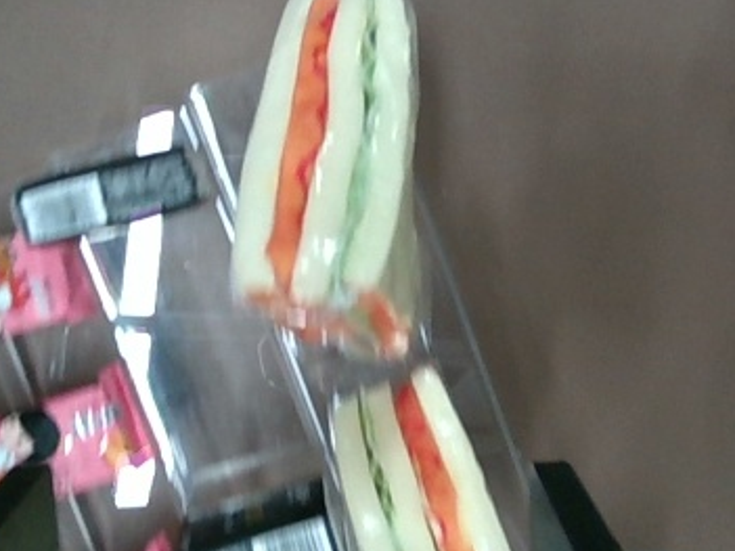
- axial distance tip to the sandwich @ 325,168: 11.0 cm
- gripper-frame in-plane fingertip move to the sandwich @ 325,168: right 0.1 cm, up 4.8 cm
